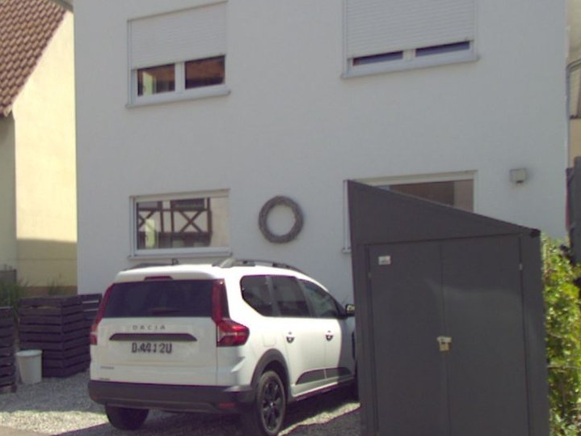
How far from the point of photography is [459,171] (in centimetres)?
1214

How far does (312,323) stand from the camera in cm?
849

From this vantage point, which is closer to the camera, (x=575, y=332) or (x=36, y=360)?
(x=575, y=332)

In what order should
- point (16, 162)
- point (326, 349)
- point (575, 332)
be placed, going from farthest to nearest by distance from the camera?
point (16, 162) > point (326, 349) > point (575, 332)

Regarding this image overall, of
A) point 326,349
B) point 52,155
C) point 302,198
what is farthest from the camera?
point 52,155

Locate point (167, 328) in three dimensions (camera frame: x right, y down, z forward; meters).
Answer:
(-1.08, 0.94, 7.06)

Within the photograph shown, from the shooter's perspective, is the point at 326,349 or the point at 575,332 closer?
the point at 575,332

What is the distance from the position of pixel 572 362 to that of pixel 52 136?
1379cm

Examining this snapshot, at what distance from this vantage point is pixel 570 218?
10.8 metres

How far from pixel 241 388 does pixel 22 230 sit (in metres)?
10.7

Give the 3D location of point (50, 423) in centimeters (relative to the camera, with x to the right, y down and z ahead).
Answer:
(-256, 215, 829)

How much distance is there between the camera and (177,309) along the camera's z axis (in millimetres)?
7127

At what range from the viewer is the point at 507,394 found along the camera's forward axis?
5892mm

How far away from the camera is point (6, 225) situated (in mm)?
16107

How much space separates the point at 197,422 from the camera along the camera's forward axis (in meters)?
8.42

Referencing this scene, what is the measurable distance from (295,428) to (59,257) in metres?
10.9

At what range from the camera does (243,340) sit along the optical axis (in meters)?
7.03

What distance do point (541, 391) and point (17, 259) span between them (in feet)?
41.0

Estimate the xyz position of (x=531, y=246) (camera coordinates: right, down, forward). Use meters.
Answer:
(1.54, 0.20, 5.88)

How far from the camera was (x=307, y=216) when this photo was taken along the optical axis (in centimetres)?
1269

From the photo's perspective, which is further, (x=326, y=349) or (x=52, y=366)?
(x=52, y=366)

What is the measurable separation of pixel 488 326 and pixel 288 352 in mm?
2278

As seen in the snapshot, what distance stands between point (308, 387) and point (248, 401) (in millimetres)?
1408
